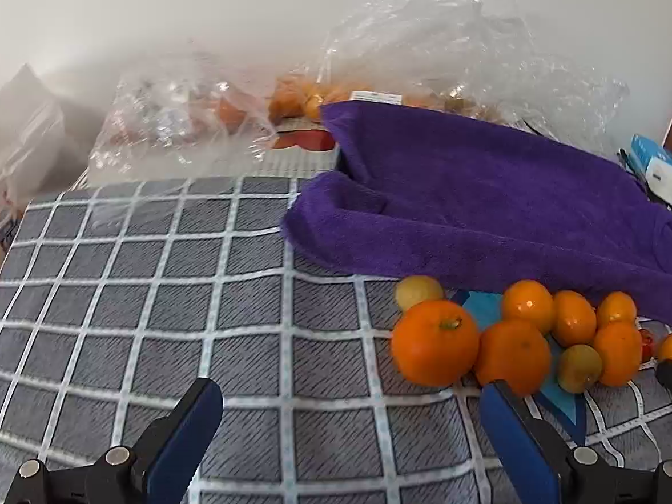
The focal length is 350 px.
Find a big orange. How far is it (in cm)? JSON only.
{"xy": [435, 340], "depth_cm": 14.8}
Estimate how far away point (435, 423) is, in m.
0.15
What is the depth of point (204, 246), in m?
0.21
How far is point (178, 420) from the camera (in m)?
0.08
